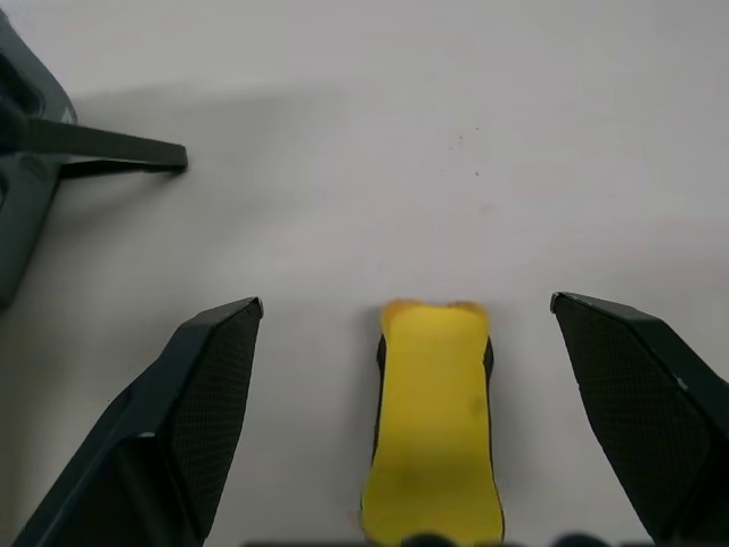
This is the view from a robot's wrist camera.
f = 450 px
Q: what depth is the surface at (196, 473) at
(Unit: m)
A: 0.067 metres
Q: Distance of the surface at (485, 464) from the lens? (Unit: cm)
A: 11.8 centimetres
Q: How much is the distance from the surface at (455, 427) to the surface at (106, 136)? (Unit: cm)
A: 15.2 centimetres
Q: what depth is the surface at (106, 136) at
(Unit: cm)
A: 15.8 centimetres
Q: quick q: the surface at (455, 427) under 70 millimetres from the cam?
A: no
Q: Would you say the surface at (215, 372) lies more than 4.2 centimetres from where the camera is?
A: yes
